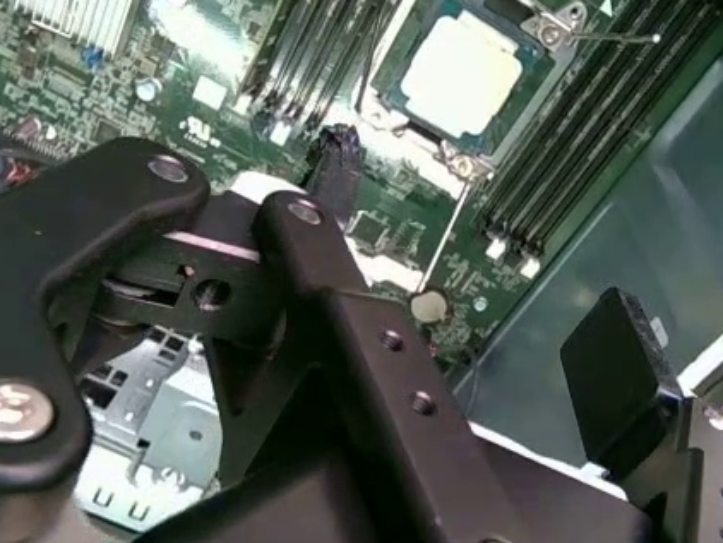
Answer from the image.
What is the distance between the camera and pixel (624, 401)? 0.131 m.
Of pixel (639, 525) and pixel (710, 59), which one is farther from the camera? Pixel (710, 59).
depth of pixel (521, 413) 0.293 m.
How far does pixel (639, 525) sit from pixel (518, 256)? 0.245 m.
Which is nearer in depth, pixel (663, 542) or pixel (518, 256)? Pixel (663, 542).
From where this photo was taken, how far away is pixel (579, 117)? 0.301 m.
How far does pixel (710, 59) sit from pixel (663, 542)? 0.261 m.
